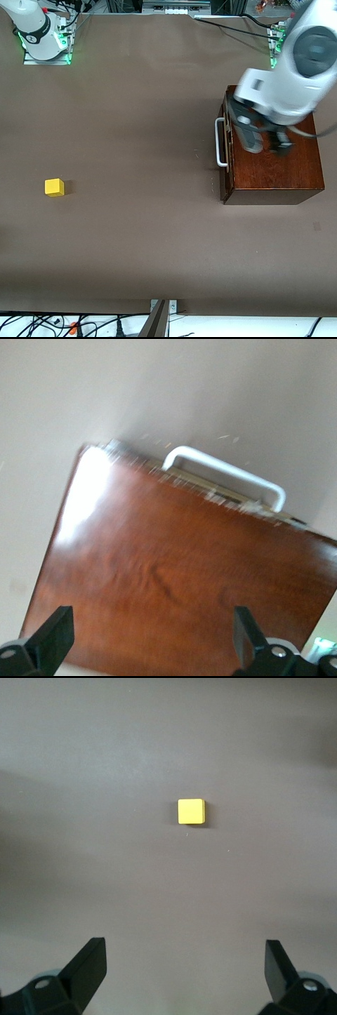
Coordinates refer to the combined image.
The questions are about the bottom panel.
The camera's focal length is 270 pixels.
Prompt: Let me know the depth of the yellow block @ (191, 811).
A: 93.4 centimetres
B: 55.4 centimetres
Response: B: 55.4 centimetres

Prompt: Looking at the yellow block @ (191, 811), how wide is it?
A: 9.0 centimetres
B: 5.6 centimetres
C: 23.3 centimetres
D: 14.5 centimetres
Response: B: 5.6 centimetres

